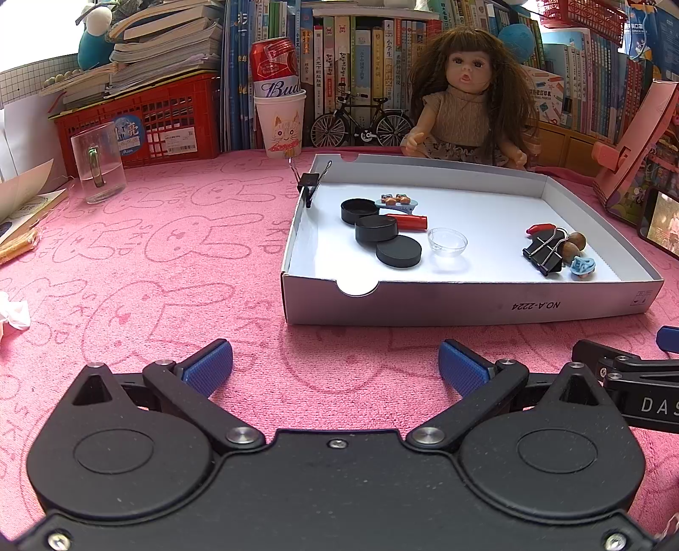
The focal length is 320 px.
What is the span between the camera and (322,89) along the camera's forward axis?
464 mm

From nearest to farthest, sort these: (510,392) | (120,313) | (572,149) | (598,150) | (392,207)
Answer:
(510,392), (120,313), (392,207), (598,150), (572,149)

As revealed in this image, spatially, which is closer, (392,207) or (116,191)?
(392,207)

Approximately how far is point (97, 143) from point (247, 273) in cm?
32.0

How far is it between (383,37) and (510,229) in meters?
0.387

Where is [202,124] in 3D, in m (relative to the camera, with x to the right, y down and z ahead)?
(-0.220, -0.232, 0.443)

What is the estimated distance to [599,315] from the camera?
171 mm

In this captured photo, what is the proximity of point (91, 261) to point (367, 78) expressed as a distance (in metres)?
0.483

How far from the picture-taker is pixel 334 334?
0.171m

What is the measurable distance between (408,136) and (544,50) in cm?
40.8

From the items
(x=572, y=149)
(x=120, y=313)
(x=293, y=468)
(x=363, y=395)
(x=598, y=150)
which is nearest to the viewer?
(x=293, y=468)

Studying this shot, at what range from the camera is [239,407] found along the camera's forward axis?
13.1 centimetres

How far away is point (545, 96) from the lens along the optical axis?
1.355 ft

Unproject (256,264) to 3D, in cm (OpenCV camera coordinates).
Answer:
(-5.9, -0.2, 22.3)

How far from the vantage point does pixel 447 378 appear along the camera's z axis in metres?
0.130

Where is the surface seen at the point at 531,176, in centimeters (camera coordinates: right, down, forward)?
(24.7, -11.5, 33.8)

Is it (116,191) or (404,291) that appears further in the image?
(116,191)

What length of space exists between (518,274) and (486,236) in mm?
56

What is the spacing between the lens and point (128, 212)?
1.009ft

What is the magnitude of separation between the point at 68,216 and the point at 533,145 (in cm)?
69.9

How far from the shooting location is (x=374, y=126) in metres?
0.481

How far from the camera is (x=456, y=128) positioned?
0.400m

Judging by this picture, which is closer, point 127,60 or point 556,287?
point 556,287
